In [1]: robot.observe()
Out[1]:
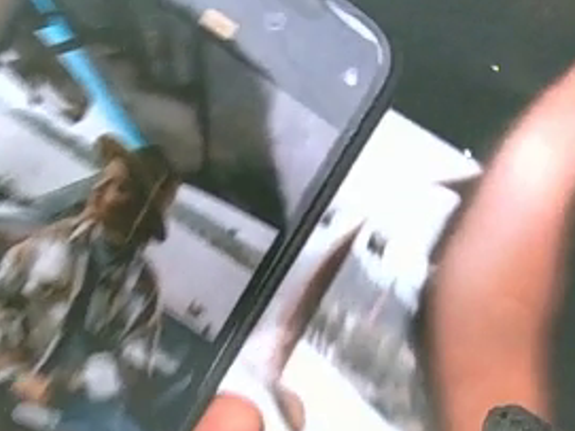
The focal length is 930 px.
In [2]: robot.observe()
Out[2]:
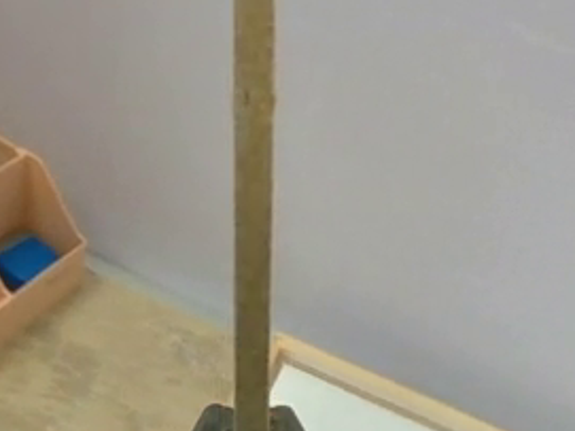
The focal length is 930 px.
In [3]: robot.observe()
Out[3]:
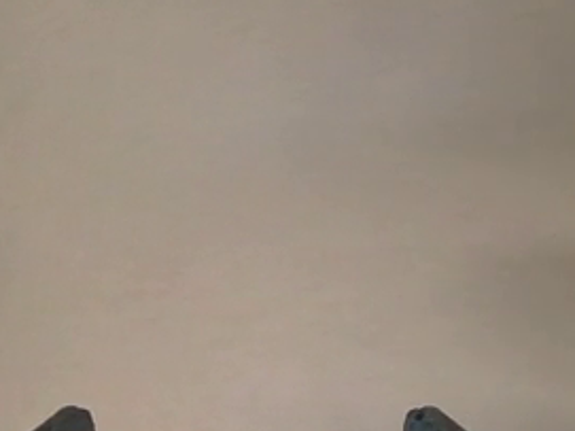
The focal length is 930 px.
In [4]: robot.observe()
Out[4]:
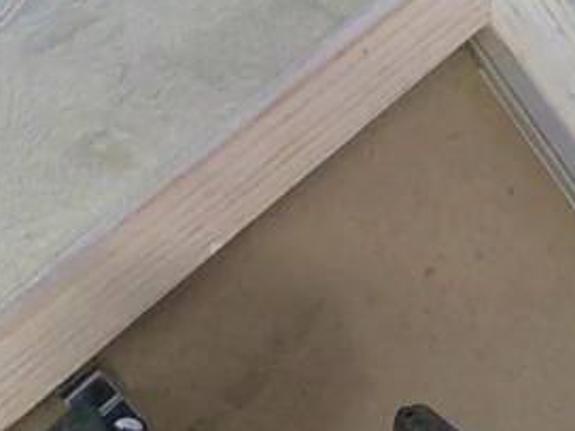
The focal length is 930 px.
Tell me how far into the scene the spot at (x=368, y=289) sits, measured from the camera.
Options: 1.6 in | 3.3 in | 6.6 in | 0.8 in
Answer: 6.6 in
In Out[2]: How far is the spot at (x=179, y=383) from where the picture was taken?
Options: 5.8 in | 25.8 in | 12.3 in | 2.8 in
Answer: 25.8 in
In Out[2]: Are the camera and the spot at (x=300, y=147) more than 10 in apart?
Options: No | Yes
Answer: Yes
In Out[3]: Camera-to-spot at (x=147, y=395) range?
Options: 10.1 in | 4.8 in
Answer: 10.1 in
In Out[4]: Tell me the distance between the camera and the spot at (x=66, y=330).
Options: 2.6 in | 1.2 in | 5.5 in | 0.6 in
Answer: 5.5 in
